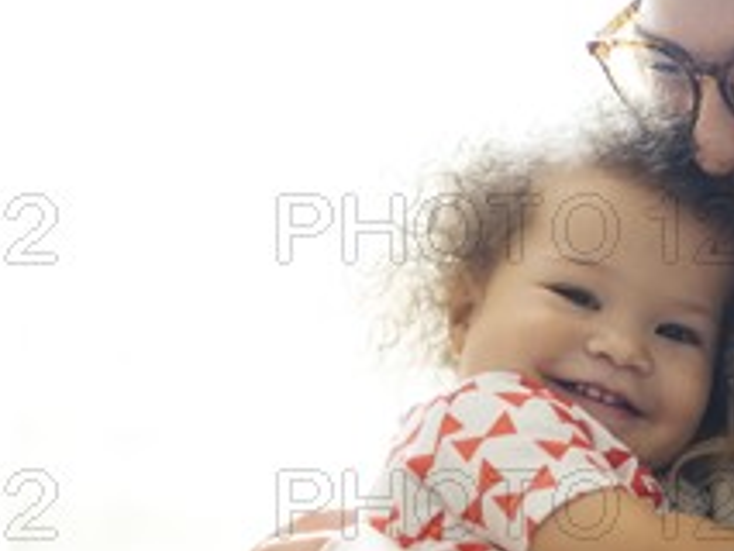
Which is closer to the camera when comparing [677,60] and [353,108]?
[677,60]

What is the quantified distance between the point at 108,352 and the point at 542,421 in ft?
3.99

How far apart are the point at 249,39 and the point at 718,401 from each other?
44.1 inches

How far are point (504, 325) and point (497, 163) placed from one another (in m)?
0.15

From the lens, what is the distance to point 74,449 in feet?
7.69

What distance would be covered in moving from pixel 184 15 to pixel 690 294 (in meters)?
1.16

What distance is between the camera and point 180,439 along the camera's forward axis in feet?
7.71

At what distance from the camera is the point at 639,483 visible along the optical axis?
1.20m

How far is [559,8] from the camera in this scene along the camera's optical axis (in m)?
2.29

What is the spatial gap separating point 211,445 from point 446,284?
3.11ft

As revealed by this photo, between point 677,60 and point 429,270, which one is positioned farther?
point 429,270

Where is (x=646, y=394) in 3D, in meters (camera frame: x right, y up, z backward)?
(0.18, -0.08, -1.28)

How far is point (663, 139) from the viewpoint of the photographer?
4.30ft

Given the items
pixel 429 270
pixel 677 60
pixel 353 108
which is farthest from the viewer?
pixel 353 108

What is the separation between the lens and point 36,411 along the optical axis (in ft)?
7.64

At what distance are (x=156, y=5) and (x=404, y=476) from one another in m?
1.22

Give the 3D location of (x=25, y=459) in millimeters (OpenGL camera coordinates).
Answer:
(-388, -212, -2316)

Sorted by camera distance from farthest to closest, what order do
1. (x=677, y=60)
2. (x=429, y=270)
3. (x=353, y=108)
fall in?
(x=353, y=108)
(x=429, y=270)
(x=677, y=60)

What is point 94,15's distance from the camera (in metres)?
2.32

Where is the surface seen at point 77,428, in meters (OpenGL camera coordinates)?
(-0.33, -0.18, -2.35)

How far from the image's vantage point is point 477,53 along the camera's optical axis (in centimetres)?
229

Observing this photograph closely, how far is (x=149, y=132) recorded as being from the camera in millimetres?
2321
